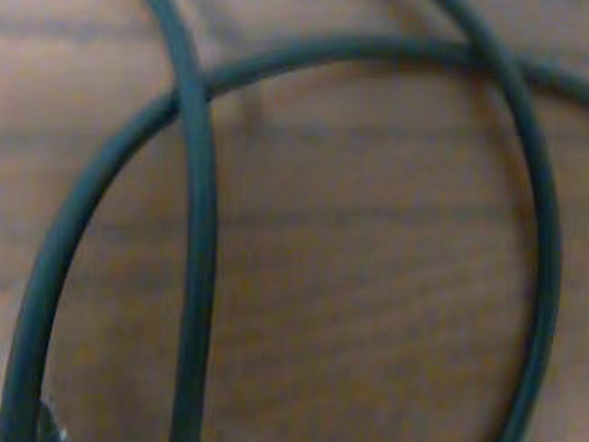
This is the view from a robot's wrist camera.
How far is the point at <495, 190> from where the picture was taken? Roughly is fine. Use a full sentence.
The camera's distance to the point at <495, 190> comes out to 5 in.
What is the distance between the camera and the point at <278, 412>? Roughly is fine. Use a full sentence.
The estimated depth of the point at <278, 412> from the camera is 4 in.
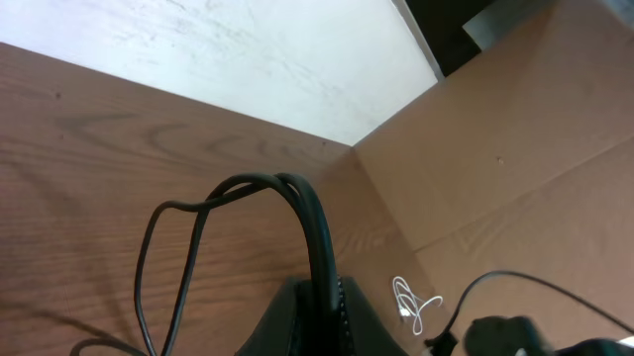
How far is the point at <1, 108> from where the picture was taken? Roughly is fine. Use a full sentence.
The camera's distance to the point at <1, 108> comes out to 12 in.
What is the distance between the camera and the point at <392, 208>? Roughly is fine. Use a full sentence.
The estimated depth of the point at <392, 208> from the camera is 42 in.
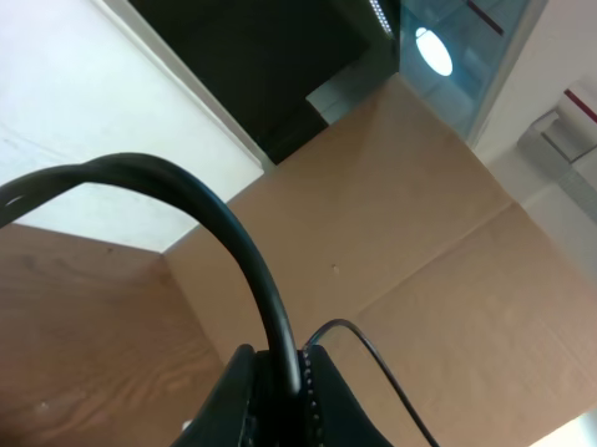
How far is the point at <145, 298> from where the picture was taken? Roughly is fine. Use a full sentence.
The camera's distance to the point at <145, 298> comes out to 34 in.
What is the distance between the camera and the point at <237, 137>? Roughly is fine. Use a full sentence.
The estimated depth of the point at <237, 137> from the camera is 34 in.
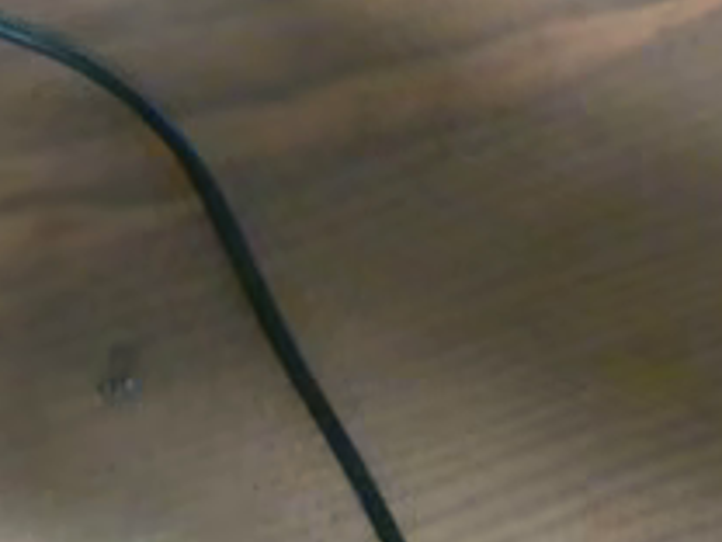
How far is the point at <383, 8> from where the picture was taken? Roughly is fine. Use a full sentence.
The camera's distance to the point at <383, 8> comes out to 11 in.
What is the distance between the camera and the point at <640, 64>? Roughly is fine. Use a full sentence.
The estimated depth of the point at <640, 64> from the camera is 11 in.
